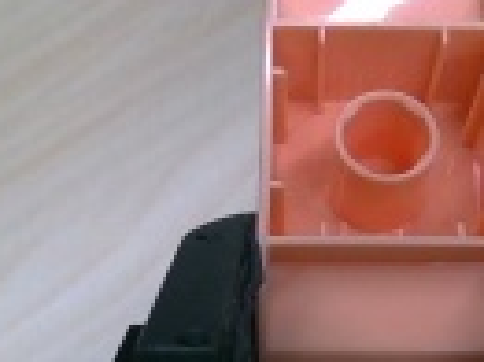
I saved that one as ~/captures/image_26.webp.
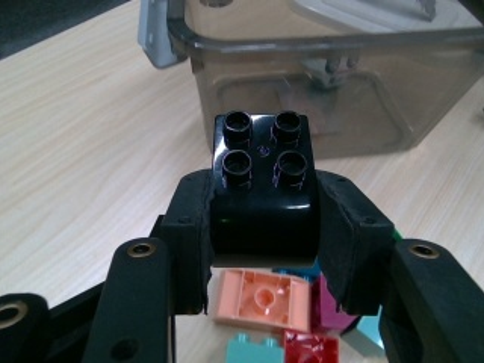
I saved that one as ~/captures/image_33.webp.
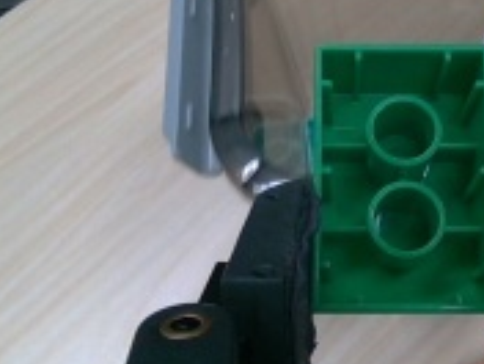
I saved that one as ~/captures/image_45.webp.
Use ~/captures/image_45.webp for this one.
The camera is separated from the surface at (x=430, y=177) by 4.4 inches.
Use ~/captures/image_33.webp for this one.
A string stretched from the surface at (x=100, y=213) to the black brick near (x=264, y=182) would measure 8.0 inches.
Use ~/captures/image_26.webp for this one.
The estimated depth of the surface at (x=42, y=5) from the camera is 13.2 inches.
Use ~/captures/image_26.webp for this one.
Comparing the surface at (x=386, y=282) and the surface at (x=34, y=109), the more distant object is the surface at (x=34, y=109).
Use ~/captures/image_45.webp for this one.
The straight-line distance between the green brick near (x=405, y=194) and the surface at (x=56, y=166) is 11.3 inches.
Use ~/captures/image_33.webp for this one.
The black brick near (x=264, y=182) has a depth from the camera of 3.9 inches.
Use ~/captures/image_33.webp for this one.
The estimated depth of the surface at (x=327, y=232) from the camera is 3.5 inches.
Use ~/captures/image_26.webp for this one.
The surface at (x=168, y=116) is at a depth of 11.9 inches.
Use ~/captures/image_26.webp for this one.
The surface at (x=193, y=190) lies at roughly 11.2 inches from the camera.
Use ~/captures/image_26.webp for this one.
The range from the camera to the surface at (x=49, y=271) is 10.9 inches.
